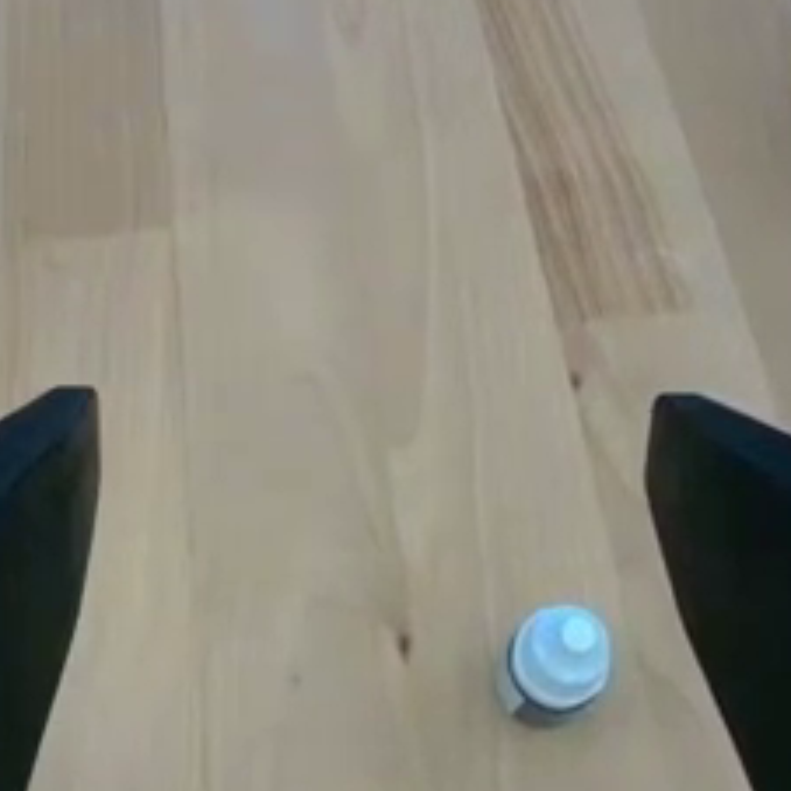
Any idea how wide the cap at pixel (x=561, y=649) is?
1.8 centimeters

